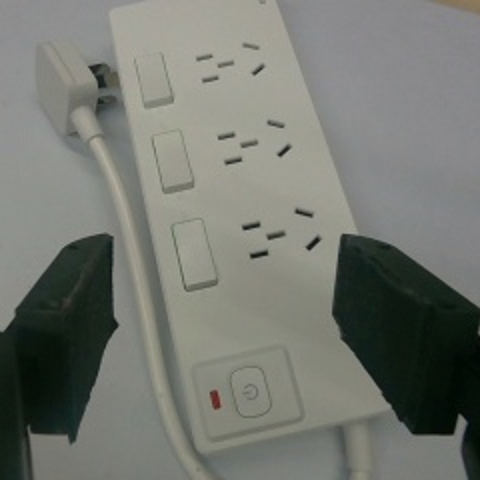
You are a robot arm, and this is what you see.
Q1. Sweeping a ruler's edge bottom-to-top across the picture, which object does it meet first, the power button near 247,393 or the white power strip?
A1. the power button

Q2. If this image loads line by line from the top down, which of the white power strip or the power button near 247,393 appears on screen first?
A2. the white power strip

